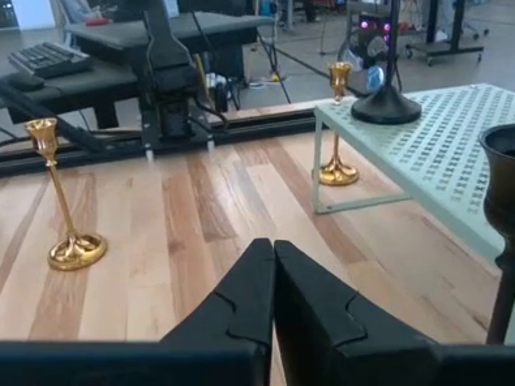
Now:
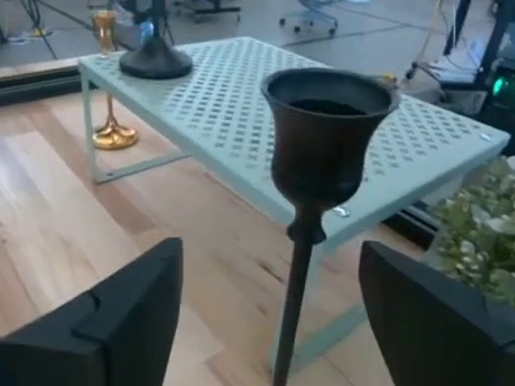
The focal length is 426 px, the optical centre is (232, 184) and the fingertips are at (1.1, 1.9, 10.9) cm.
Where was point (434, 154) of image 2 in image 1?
out of view
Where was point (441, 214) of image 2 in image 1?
out of view
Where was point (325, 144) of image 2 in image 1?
out of view
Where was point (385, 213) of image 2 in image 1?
out of view
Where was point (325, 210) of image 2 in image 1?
out of view
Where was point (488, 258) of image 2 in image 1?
out of view
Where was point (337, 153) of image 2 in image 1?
out of view
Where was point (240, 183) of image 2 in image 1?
[459, 225]
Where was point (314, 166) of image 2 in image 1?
out of view
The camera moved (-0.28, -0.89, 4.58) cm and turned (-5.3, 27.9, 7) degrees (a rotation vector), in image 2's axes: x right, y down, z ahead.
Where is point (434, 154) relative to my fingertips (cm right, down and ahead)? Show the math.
In image 1: out of view, so can't triangulate
Depth by eye ≈ 28.9 cm
Right of the camera = (x − centre x) × depth / focal length = (434 − 232) × 28.9 / 426 = 13.7 cm
Down from the camera = (y − centre y) × depth / focal length = (154 − 184) × 28.9 / 426 = -2.0 cm
Offset = (right, down, depth) − fingertips = (13.7, -2.0, 28.9) − (1.1, 1.9, 10.9) = (12.6, -3.9, 18.0) cm
Between the fingers? no
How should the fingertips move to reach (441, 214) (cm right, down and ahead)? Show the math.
In image 1: out of view, so can't triangulate
Depth by eye ≈ 20.7 cm
Right of the camera = (x − centre x) × depth / focal length = (441 − 232) × 20.7 / 426 = 10.2 cm
Down from the camera = (y − centre y) × depth / focal length = (214 − 184) × 20.7 / 426 = 1.5 cm
Offset = (right, down, depth) − fingertips = (10.2, 1.5, 20.7) − (1.1, 1.9, 10.9) = (9.1, -0.4, 9.8) cm
Between the fingers? no
